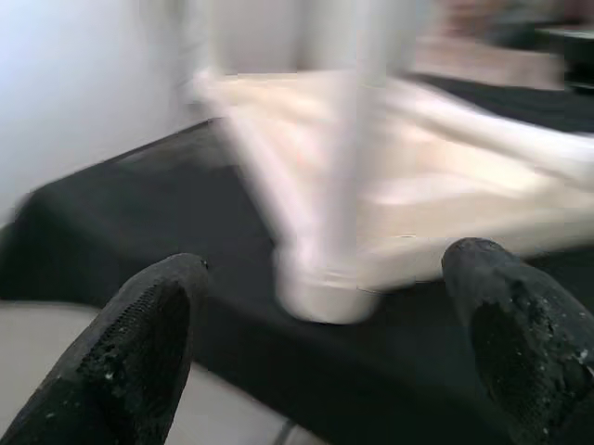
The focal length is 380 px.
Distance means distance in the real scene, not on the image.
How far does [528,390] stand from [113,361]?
2.82 inches

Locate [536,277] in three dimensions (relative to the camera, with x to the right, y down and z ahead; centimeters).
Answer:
(4.5, 1.1, 7.1)

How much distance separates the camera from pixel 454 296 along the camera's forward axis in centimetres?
9.4

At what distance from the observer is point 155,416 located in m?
0.067

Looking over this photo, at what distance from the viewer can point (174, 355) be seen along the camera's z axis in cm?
7.7

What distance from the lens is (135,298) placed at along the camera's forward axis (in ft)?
0.234

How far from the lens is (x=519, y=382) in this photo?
6.8cm

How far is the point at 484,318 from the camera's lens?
0.078 m

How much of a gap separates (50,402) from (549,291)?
3.28 inches

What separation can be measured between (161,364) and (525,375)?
0.067m

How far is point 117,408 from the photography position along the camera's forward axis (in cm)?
6.1

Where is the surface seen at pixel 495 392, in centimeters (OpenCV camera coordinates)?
(4.0, 3.5, 7.5)

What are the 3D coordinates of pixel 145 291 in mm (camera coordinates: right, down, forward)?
(-30, 14, 73)

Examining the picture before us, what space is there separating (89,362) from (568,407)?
7.6 cm

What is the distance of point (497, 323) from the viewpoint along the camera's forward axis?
0.239 feet

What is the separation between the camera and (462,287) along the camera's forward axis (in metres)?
0.088
